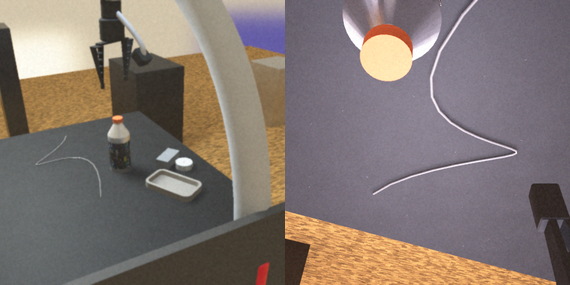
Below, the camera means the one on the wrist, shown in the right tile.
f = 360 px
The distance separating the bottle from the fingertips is 4.3 inches.
